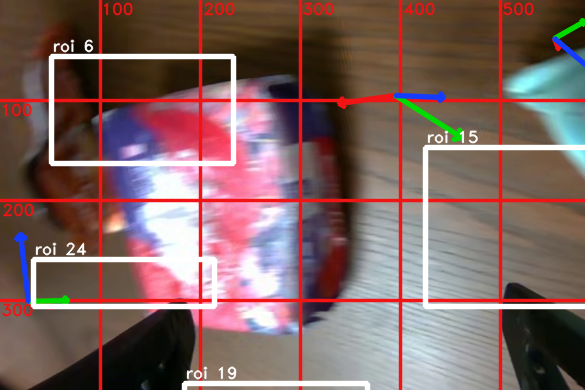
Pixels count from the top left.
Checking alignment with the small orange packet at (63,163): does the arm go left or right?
Left
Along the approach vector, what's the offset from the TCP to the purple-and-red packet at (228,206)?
About 7.1 cm
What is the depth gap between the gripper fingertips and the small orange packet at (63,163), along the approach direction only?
About 15.0 cm
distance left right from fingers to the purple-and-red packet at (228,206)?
5.0 cm to the left
